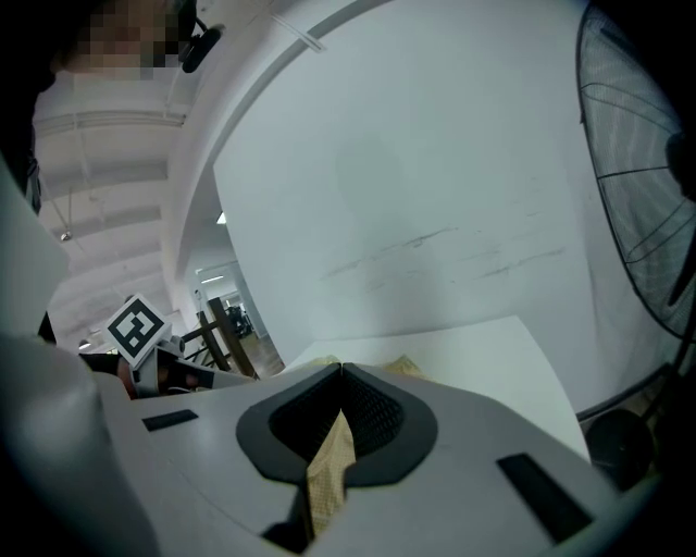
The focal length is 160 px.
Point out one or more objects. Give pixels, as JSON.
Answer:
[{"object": "pants", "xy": [327, 470]}]

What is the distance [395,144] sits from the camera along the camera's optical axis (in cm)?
39.5

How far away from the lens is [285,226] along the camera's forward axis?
67.8cm

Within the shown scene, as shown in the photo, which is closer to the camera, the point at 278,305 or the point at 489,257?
the point at 489,257

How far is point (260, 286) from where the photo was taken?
0.890 m

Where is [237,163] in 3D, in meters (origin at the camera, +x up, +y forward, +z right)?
(0.708, 0.769, -0.661)

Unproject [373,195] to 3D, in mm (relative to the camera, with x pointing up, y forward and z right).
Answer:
(261, 470, 84)

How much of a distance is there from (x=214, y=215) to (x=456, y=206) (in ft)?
13.217

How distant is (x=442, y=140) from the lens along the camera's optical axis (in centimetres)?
33.3

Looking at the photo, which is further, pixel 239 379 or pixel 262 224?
pixel 262 224

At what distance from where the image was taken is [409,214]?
1.434 ft

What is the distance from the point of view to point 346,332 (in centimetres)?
65.1

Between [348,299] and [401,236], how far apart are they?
0.963 ft

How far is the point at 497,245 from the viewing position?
340 mm

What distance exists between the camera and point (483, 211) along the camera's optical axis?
33.9 cm

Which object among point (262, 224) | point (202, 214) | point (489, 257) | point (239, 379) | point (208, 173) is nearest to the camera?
point (239, 379)

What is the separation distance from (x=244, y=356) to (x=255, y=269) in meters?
2.256

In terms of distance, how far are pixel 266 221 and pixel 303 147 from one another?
380mm
